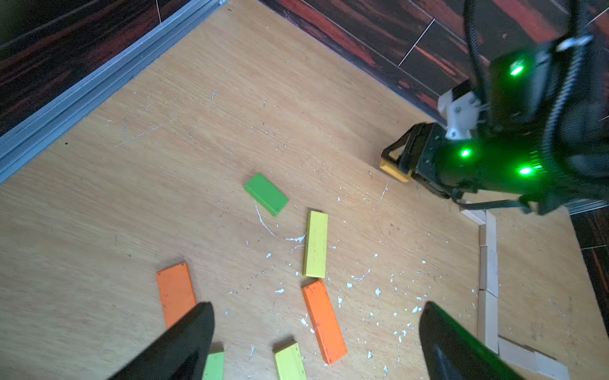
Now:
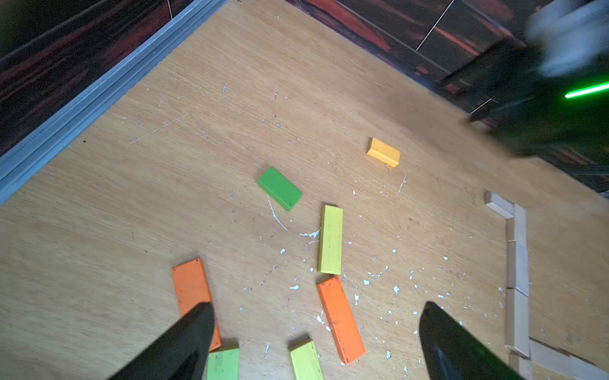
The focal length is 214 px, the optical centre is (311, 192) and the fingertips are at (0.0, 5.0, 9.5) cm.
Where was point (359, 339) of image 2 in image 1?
[342, 341]
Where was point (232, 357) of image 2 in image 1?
[216, 360]
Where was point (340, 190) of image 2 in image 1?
[326, 197]
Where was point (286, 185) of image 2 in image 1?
[273, 191]
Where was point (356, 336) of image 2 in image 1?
[339, 337]
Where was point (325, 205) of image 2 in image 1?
[311, 211]
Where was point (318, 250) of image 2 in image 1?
[304, 254]
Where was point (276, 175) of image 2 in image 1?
[264, 181]
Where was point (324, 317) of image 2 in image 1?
[308, 319]
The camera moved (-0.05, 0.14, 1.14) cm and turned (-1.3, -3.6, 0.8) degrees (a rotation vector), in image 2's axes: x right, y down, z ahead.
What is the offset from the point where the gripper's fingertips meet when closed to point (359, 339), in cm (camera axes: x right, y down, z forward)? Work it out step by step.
Same point in image 1: (342, 341)
Lens distortion: small
Without the rotation = (342, 341) rotated by (1.3, 3.6, -0.8) degrees = (357, 335)
Disparity in y = 335 − 339 = -4 px, too small to triangulate
Estimated depth ≈ 26.1 cm
Right of the camera ≈ 5.9 cm
Down from the camera ≈ 16.9 cm
From the fingertips = (right, down, depth) − fingertips = (5.9, 16.9, 26.1) − (0.0, 5.0, 9.5) = (5.9, 11.9, 16.6) cm
Would closing now pinch that exact spot? no
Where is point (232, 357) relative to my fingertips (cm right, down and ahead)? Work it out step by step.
Same point in image 1: (216, 360)
Lens distortion: small
Without the rotation = (216, 360) rotated by (1.3, 3.6, -0.8) degrees = (235, 349)
Disparity in y = 349 − 357 = -8 px, too small to triangulate
Estimated depth ≈ 21.8 cm
Right of the camera ≈ -8.2 cm
Down from the camera ≈ 15.8 cm
From the fingertips = (right, down, depth) − fingertips = (-8.2, 15.8, 21.8) − (0.0, 5.0, 9.5) = (-8.2, 10.8, 12.3) cm
Would closing now pinch that exact spot? no
